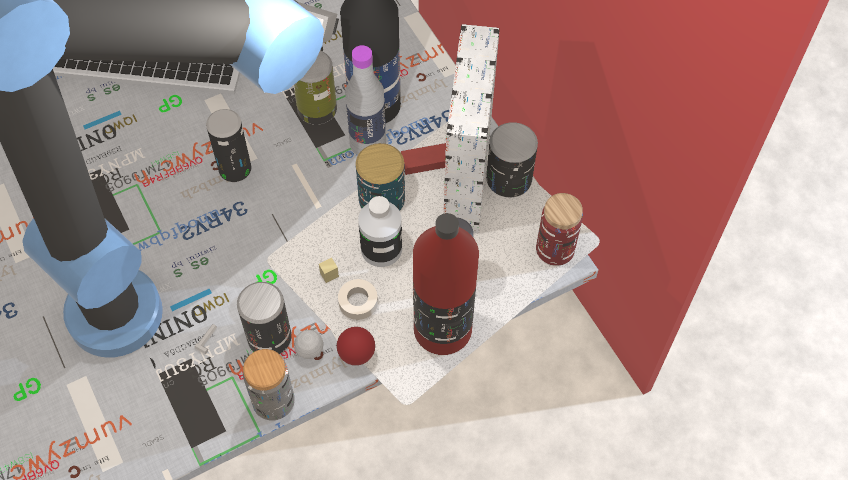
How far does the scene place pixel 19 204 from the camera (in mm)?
1844

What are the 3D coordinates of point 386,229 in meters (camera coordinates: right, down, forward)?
(-0.055, -0.015, 1.707)

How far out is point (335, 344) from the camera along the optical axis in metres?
1.725

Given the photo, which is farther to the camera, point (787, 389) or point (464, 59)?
point (787, 389)

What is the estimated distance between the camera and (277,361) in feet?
5.168

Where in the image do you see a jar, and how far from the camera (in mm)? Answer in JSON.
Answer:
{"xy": [559, 229], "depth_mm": 1697}

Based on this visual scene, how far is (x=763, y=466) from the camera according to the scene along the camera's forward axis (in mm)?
2424

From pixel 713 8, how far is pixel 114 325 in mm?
968

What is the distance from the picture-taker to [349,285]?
1.752 metres

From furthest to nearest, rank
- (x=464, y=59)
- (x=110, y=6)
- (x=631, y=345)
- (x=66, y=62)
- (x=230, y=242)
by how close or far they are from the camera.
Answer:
1. (x=631, y=345)
2. (x=66, y=62)
3. (x=230, y=242)
4. (x=464, y=59)
5. (x=110, y=6)

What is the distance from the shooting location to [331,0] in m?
2.055

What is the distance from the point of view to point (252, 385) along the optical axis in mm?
1563

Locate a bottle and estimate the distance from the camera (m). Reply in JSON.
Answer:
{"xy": [364, 103], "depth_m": 1.765}

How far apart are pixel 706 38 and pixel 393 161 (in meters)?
0.492

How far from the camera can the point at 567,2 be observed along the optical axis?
2.026 m

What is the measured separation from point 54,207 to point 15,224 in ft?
1.505

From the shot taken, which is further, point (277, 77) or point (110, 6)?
point (277, 77)

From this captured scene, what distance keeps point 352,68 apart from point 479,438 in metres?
0.970

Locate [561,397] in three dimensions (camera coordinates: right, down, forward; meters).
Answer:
(0.296, 0.340, 2.498)
